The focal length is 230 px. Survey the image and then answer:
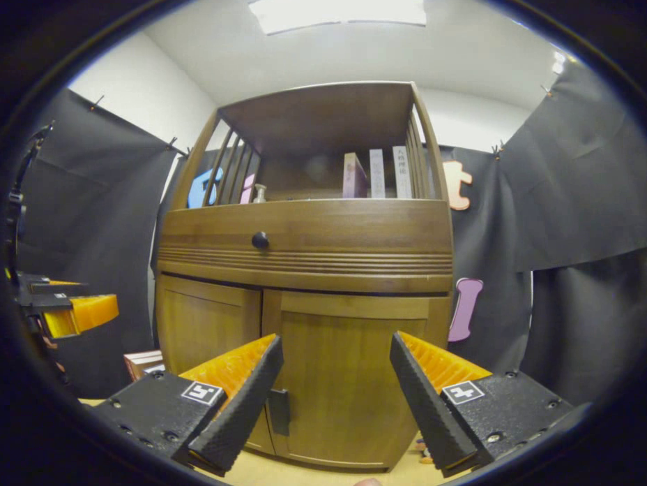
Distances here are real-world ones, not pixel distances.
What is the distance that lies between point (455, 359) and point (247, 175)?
915 mm

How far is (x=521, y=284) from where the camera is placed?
25.47 inches

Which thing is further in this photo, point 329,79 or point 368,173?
point 329,79

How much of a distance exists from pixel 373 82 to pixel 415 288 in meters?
0.580

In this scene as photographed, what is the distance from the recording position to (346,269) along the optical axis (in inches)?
11.66

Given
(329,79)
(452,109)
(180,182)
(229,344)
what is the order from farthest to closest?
(329,79) > (452,109) > (180,182) > (229,344)

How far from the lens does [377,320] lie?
0.928ft

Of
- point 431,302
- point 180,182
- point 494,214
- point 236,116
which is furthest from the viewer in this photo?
point 494,214

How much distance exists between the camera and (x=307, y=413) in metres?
0.267

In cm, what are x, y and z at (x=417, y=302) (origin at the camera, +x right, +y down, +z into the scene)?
(12.5, 9.0, 27.1)

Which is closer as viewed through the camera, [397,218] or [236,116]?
[397,218]

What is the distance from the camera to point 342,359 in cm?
28.1

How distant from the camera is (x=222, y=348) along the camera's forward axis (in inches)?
12.38

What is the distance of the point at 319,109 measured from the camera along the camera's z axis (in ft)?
1.825

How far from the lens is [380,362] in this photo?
0.268 metres

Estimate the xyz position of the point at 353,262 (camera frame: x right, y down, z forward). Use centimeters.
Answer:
(4.1, 2.9, 29.8)

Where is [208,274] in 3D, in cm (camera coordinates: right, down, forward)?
(-19.4, 5.9, 33.9)

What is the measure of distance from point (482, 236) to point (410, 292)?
0.726 meters

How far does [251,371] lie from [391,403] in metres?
0.288

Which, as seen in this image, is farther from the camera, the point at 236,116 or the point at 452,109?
the point at 452,109

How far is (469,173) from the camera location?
0.847 m

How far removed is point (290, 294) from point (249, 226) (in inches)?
5.45

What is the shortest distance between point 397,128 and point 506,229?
674mm
